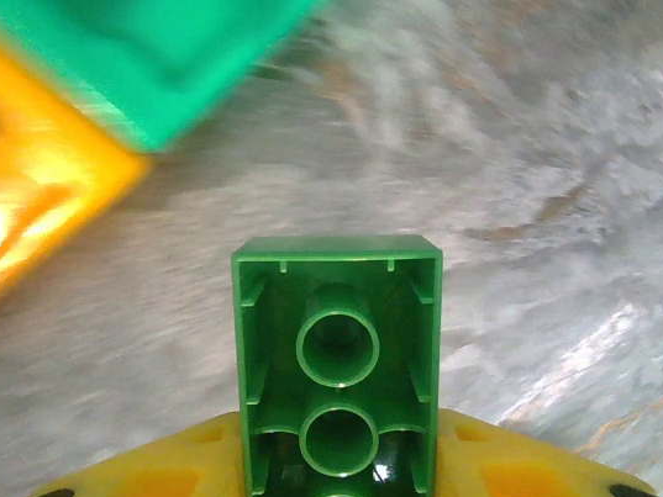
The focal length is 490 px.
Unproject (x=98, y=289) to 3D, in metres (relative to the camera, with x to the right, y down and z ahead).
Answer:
(-0.074, 0.013, 0.152)

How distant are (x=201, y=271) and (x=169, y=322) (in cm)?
1.9

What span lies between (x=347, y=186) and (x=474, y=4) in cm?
6.6

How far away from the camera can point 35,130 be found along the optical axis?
0.101 m

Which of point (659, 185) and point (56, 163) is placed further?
point (659, 185)

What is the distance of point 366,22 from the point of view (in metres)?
0.146

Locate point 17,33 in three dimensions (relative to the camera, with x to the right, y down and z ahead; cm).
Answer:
(-5.8, -4.0, 9.0)

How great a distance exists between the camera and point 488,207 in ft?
0.489

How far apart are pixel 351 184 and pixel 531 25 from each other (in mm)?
72

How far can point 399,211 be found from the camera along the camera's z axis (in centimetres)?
14.9

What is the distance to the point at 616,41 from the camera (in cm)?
14.5

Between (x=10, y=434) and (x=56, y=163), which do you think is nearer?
(x=56, y=163)

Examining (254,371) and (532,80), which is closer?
(254,371)

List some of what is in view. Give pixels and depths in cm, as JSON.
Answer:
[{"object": "green brick", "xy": [338, 392], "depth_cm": 8.2}]

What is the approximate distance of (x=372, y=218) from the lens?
0.150m

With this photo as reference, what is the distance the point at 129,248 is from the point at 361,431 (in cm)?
10.1

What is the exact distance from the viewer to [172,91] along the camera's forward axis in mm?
111

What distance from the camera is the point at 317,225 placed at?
0.150m
